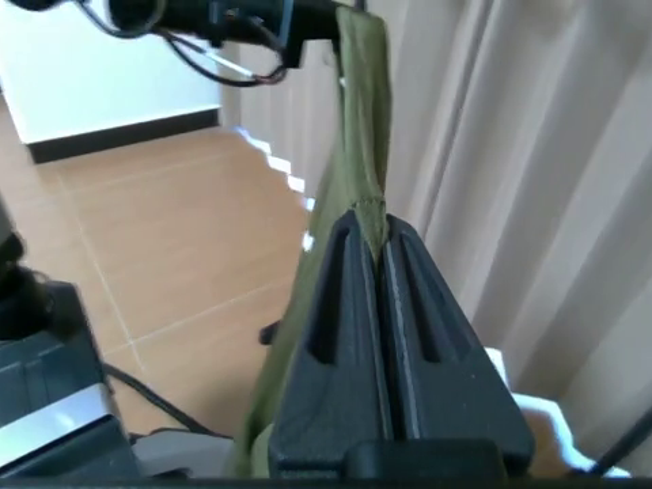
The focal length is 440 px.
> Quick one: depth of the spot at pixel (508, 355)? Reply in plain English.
Roughly 44.5 in.
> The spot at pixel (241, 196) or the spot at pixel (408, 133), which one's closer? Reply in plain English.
I'd say the spot at pixel (408, 133).
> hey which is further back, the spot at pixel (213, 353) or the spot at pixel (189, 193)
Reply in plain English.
The spot at pixel (189, 193) is the farther one.
